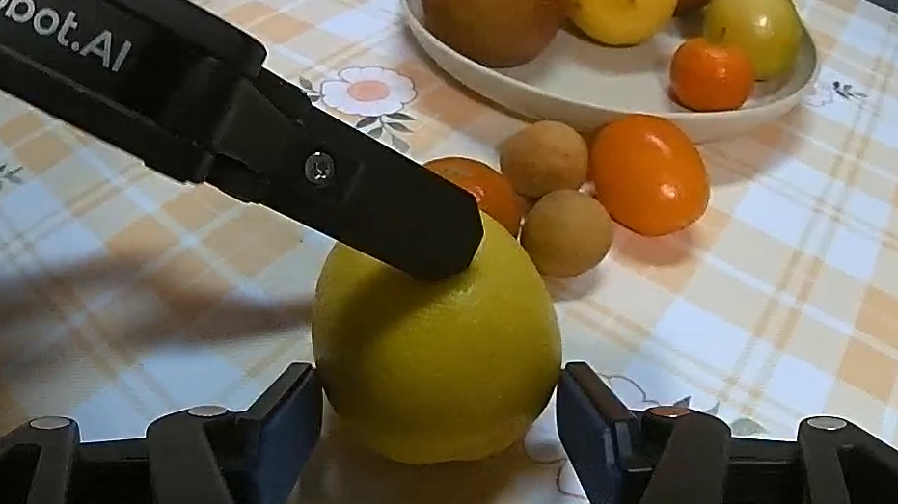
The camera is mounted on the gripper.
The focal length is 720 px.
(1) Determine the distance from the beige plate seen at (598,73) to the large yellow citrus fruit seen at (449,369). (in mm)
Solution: 210 mm
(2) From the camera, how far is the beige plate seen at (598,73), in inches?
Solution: 12.0 in
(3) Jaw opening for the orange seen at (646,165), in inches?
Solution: 1.5 in
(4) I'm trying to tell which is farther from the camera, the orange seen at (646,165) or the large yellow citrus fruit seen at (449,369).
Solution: The orange
